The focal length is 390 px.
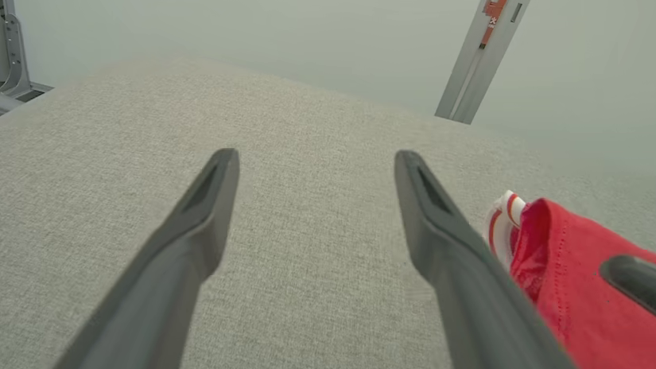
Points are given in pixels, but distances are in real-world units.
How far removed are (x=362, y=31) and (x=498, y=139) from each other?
39.7 cm

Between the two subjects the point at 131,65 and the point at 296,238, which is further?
the point at 131,65

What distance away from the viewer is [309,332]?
0.752ft

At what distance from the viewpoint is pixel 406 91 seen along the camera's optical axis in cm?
82.0

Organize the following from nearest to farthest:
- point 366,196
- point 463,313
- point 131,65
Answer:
point 463,313, point 366,196, point 131,65

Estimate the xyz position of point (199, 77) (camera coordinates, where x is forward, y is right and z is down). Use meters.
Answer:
(0.458, -0.158, -0.132)

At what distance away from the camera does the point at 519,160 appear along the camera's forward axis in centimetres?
44.6

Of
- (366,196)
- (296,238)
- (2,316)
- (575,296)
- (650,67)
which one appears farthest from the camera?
(650,67)

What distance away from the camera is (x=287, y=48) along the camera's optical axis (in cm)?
79.4

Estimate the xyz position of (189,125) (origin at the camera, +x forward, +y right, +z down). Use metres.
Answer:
(0.357, -0.131, -0.056)

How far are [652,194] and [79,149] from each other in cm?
58.9

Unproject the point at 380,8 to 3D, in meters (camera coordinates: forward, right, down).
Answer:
(0.730, 0.103, -0.343)

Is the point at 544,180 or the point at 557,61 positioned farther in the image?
the point at 557,61

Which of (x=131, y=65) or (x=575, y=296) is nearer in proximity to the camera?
(x=575, y=296)

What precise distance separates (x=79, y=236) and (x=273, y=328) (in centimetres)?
13.6

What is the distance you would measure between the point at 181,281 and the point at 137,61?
1.650 feet

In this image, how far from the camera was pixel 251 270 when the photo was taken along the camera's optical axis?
0.817 ft

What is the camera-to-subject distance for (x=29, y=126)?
32.1 cm

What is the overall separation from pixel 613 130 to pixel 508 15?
33.6cm

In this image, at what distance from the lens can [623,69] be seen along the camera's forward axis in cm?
73.8

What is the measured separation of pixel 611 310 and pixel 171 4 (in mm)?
854

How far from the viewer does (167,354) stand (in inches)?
2.56

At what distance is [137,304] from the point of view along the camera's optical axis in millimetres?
63
